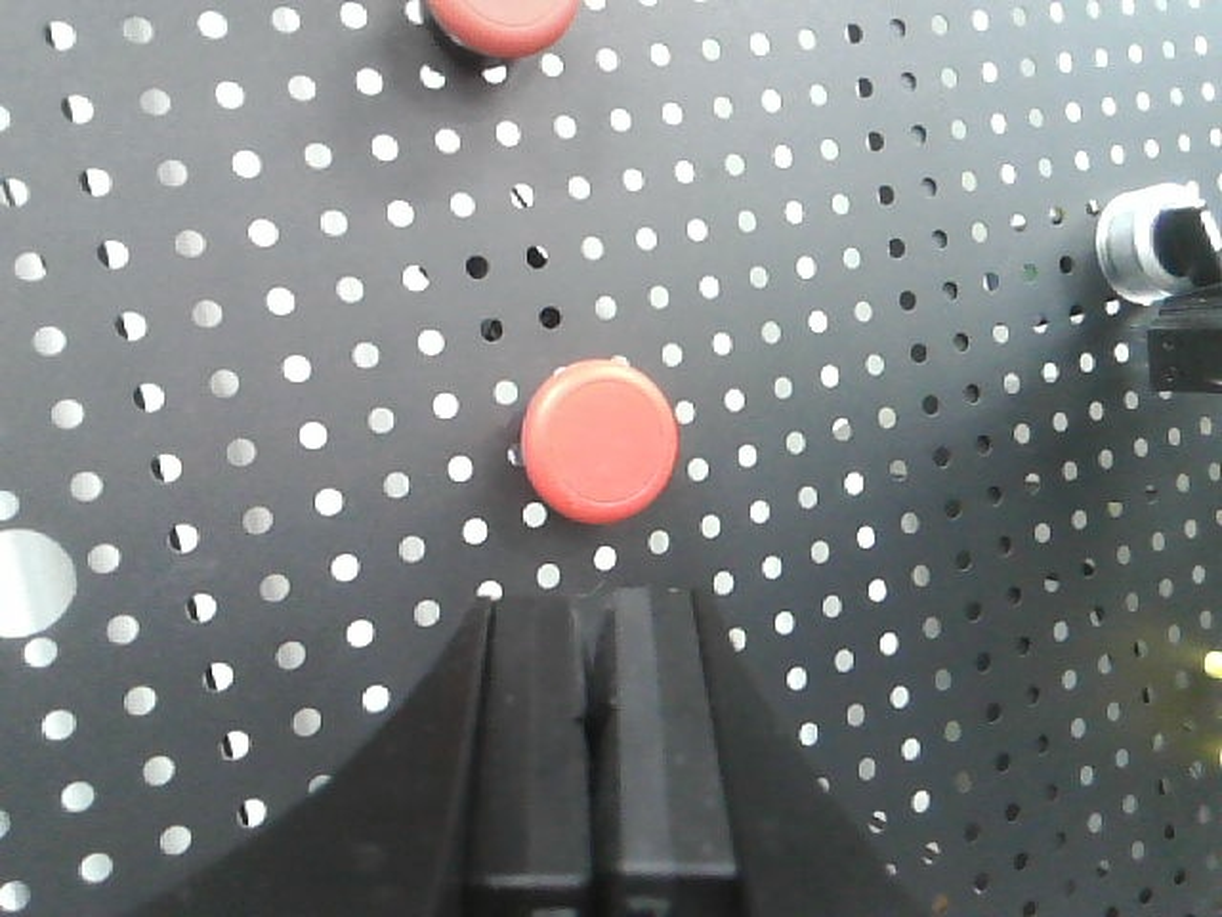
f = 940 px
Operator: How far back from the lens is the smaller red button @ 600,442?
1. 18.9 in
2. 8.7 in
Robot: 2
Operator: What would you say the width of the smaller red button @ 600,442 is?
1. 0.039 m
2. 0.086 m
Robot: 1
